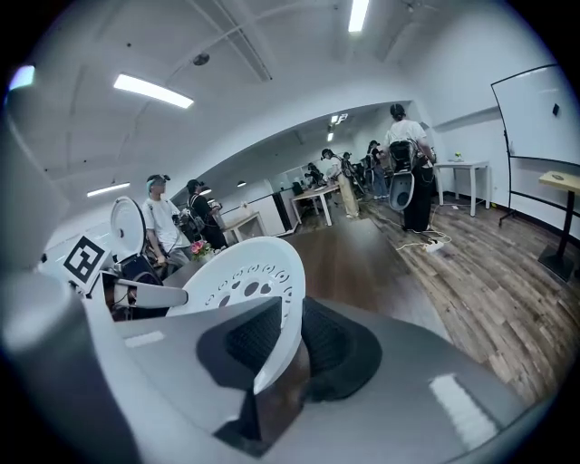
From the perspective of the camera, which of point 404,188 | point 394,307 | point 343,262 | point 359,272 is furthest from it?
point 404,188

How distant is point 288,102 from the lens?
210.0cm

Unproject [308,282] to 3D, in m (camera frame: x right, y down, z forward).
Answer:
(0.038, 0.124, 0.309)

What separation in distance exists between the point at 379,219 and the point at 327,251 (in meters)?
2.29

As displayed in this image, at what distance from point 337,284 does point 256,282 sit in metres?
0.18

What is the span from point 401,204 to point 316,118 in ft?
7.14

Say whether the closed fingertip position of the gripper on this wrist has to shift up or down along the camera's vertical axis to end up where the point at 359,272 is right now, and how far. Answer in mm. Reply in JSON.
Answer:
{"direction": "down", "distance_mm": 40}

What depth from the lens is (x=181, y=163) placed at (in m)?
2.92

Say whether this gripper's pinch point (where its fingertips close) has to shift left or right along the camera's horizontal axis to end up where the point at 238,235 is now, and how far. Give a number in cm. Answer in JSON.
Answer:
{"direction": "left", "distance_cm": 89.1}

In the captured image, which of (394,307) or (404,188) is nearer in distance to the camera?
(394,307)

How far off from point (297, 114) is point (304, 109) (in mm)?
164

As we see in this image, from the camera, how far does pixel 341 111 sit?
2.05 metres

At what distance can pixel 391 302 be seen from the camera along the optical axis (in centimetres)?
17.9

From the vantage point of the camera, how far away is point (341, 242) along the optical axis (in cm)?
43.0

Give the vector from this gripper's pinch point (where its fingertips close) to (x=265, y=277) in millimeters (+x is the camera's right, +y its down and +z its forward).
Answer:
(-26, 7, 58)

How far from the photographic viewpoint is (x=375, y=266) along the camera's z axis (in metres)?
0.27

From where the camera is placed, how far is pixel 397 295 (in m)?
0.18

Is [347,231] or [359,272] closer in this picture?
[359,272]

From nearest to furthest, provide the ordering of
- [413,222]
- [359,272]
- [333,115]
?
[359,272] < [413,222] < [333,115]

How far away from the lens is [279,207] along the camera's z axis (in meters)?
2.91

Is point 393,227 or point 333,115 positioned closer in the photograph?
point 393,227

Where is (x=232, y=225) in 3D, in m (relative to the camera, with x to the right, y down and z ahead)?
(-1.067, -0.083, 2.317)

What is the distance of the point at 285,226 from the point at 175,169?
141.35 inches

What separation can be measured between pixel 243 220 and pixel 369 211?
258.7 cm

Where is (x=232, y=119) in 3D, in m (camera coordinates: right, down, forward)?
(-1.302, -2.405, 2.351)

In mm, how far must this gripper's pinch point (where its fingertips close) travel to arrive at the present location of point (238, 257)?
114

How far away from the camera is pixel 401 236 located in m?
1.51
